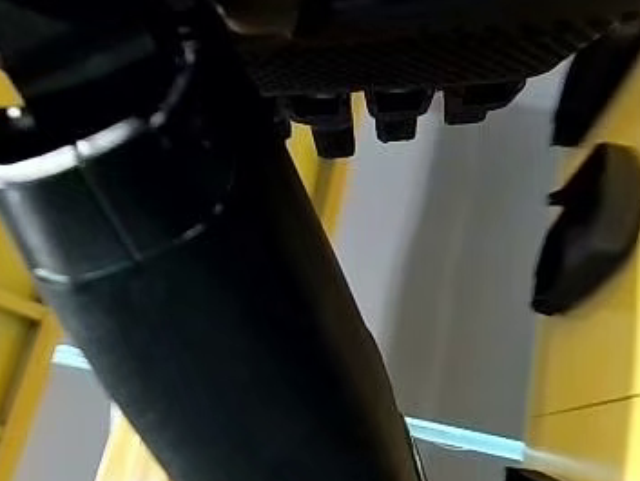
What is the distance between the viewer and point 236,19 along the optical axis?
2.34 inches

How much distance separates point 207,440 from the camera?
0.07m

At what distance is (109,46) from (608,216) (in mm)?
480

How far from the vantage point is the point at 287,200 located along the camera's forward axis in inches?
2.72

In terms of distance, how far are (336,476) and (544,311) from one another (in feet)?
1.77

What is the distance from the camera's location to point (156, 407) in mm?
68

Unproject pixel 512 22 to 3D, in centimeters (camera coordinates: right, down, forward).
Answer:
(2.2, -2.4, 6.4)

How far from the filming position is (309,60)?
0.07 metres

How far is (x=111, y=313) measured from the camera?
0.06 metres

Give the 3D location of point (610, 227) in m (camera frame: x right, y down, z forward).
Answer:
(0.244, -0.010, 0.452)

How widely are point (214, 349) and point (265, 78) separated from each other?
1.37 inches

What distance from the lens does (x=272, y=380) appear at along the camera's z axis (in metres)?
0.07

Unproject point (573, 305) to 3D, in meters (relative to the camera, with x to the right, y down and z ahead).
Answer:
(0.258, 0.067, 0.541)

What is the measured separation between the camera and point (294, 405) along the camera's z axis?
2.76 inches

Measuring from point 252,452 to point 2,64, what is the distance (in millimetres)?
53

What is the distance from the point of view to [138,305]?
0.06m

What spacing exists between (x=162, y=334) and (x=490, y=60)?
5.2 centimetres
